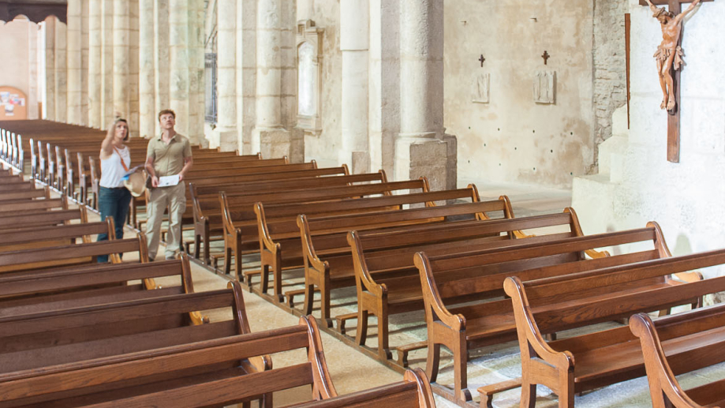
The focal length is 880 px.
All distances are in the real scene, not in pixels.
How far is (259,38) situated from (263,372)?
36.0 ft

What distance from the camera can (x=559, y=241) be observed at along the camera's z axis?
5423 mm

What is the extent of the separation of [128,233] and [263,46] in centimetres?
447

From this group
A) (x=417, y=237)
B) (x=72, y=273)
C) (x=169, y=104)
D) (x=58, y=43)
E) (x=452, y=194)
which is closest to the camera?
(x=72, y=273)

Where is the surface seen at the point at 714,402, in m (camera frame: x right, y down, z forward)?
(1.33, 0.75, 3.30)

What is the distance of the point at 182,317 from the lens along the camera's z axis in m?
4.28

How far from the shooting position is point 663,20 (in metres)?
5.97

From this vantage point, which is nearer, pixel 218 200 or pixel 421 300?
pixel 421 300

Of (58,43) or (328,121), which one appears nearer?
(328,121)

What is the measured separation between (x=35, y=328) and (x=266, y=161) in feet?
24.2

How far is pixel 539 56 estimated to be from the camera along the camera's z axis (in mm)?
14689

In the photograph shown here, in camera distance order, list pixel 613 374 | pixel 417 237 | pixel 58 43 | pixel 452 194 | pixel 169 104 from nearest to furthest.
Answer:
pixel 613 374
pixel 417 237
pixel 452 194
pixel 169 104
pixel 58 43

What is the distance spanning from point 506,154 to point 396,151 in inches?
241

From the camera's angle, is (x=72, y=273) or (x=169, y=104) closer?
(x=72, y=273)

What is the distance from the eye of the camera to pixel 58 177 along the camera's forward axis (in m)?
13.1

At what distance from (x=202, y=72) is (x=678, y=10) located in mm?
19293

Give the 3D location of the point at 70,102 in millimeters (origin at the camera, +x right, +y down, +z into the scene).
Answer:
(-8619, -3038, 26713)

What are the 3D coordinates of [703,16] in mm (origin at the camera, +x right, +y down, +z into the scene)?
(2318, -1275, 5806)

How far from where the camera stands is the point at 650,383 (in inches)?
126

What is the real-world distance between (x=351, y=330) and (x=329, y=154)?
48.6 ft

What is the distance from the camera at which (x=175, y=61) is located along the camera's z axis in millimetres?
17874

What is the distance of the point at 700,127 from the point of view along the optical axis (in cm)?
592

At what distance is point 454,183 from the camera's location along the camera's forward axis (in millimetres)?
10118
